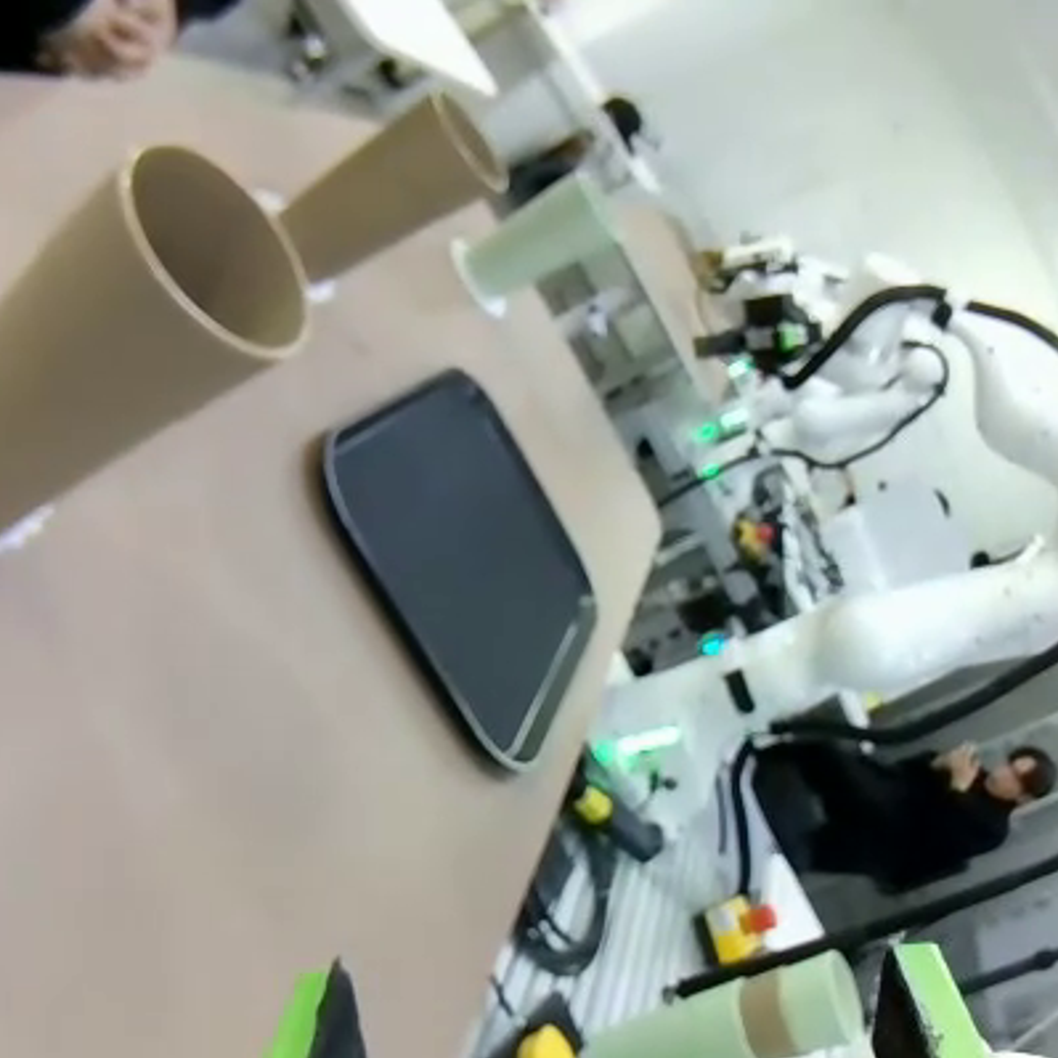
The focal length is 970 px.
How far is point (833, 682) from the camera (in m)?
1.101
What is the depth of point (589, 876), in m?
1.036
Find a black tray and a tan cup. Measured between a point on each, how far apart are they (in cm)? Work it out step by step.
Black tray: pixel (462, 552), depth ≈ 72.1 cm
Tan cup: pixel (168, 290), depth ≈ 24.7 cm
Offset across the image ≈ 5.1 cm
Depth offset = 72.1 - 24.7 = 47.4 cm
Straight-line distance = √(offset across the image² + depth offset²) = √(5.1² + 47.4²) = 47.7 cm
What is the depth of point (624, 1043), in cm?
86.2
